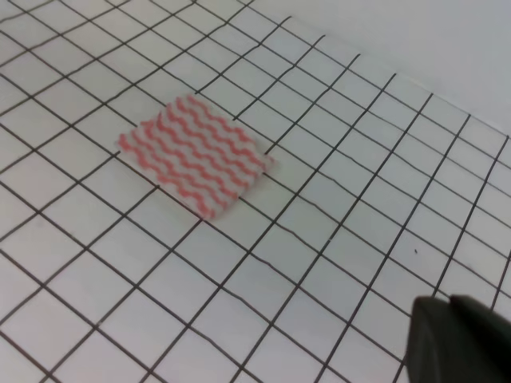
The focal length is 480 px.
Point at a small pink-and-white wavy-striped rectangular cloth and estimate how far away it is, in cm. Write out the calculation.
Position in the image: (196, 154)
Opposite edges: (155, 116), (241, 195)
Apparent span = √((241 − 155)² + (195 − 116)²) = 117 px
Physical span ≈ 10.6 cm
Distance from the camera = focal length × physical span ÷ apparent span = 480 × 10.6 ÷ 117 = 43.5 cm
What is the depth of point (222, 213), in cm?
39.7
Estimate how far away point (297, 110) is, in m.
0.487
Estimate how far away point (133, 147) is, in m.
0.410
